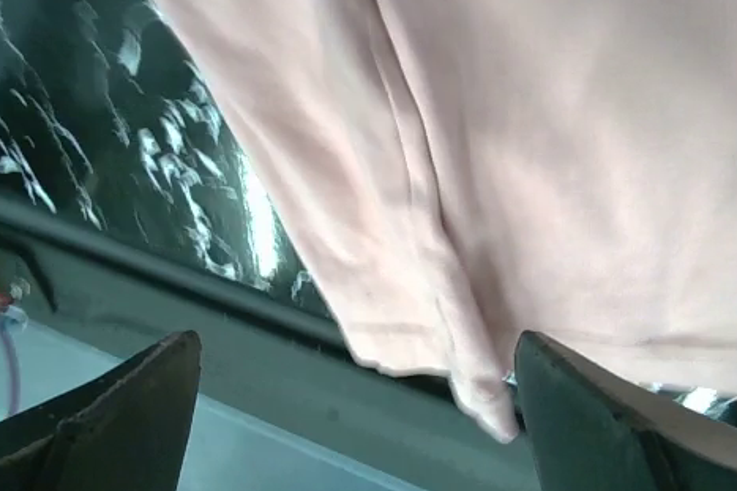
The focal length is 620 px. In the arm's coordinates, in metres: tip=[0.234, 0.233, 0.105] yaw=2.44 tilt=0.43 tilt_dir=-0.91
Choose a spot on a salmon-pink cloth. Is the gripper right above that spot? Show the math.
Salmon-pink cloth: pixel (551, 104)
Where the gripper would land: (468, 145)
Error right in the picture ≈ 0.022 m
Error up in the picture ≈ 0.017 m
Picture right, in the arm's axes = (cos(yaw), sin(yaw)) = (cos(2.44), sin(2.44)) = (-0.764, 0.645)
Picture up, in the arm's axes = (-sin(yaw), cos(yaw)) = (-0.645, -0.764)
Move = error right * picture right + error up * picture up = 0.022 * (-0.764, 0.645) + 0.017 * (-0.645, -0.764) = (-0.028, 0.001) m
New position = tip + move = (0.234, 0.233) + (-0.028, 0.001) = (0.206, 0.234) m
Length of the move = sqrt((-0.028)^2 + 0.001^2) = 0.028 m
Lined up (within 0.02 m)? 0.028 >= 0.02, so no
